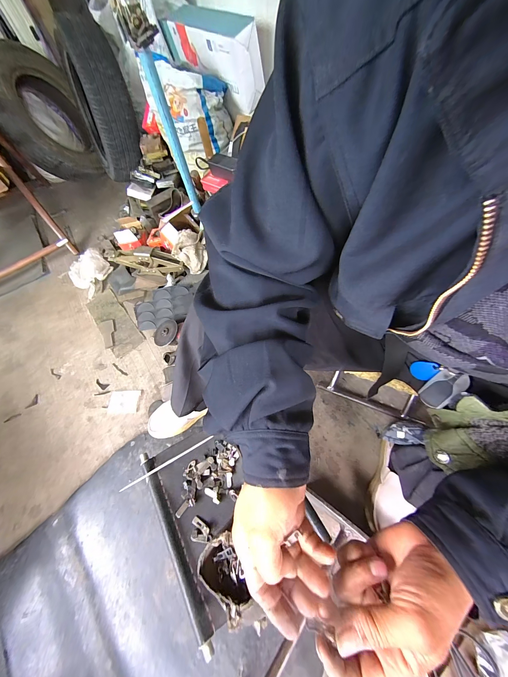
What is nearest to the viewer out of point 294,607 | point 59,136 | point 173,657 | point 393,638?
point 393,638

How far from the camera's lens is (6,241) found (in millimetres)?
1118

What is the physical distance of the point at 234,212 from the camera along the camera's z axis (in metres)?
0.216

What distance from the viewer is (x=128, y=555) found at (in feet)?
1.833

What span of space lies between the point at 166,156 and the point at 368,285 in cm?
120.2

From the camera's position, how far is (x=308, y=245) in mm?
207

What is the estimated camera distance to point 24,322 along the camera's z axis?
0.914 meters

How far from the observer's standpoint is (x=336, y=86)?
12.3 centimetres

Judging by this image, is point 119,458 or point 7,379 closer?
point 119,458

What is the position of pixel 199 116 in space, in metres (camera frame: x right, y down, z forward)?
(-0.192, -0.788, 0.840)

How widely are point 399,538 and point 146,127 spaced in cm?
146.3

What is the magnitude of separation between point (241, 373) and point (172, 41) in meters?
1.364

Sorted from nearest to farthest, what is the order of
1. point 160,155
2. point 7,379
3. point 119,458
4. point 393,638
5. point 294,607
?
1. point 393,638
2. point 294,607
3. point 119,458
4. point 7,379
5. point 160,155

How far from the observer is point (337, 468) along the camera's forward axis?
0.612m

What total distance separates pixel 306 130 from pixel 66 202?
64.17 inches

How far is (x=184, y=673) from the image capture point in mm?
456

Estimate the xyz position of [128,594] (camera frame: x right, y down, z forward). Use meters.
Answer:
(-0.280, 0.574, 0.530)

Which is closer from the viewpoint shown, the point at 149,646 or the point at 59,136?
the point at 149,646

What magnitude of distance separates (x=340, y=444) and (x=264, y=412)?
1.730 feet

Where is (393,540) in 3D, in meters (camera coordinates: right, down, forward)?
(0.136, 0.197, 0.230)

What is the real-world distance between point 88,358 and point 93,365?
38mm

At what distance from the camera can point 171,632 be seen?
49.8 cm

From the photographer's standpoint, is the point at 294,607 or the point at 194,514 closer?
the point at 294,607
